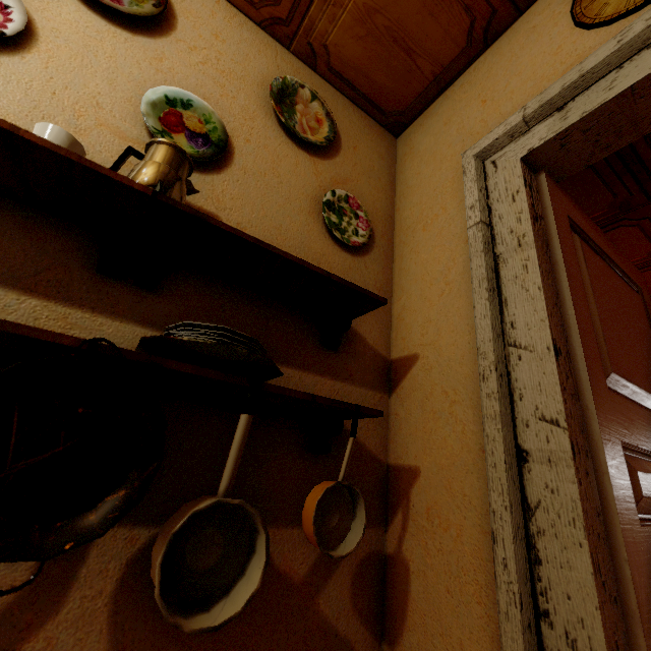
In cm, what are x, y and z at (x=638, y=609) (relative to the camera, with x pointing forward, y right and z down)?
(73, 70, 64)

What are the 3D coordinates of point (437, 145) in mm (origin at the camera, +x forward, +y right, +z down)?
(1689, 583, -932)

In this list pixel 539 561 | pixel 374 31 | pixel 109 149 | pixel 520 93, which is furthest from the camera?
pixel 374 31

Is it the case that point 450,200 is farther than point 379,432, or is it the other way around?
point 450,200

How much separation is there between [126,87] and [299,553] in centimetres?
166

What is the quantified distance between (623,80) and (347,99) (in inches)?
51.2

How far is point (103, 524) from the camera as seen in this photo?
1.90 ft

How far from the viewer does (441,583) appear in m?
1.00

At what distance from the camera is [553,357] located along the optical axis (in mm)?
926

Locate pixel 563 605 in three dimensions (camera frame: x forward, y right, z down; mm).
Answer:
(751, 548, 647)

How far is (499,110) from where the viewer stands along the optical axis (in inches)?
55.1

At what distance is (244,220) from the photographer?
4.11ft

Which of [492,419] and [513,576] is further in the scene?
[492,419]

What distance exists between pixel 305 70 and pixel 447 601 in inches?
92.5

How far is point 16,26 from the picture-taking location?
0.96 m

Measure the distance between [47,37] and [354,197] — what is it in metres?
1.21

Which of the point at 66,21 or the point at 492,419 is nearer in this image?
the point at 492,419

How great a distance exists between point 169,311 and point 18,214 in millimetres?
438

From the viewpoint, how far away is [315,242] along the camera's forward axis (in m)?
1.43

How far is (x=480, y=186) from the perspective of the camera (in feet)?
4.34

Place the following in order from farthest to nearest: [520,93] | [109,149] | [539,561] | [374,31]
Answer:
[374,31]
[520,93]
[109,149]
[539,561]

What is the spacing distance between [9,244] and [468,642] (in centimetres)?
161

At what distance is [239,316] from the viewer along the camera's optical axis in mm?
1133
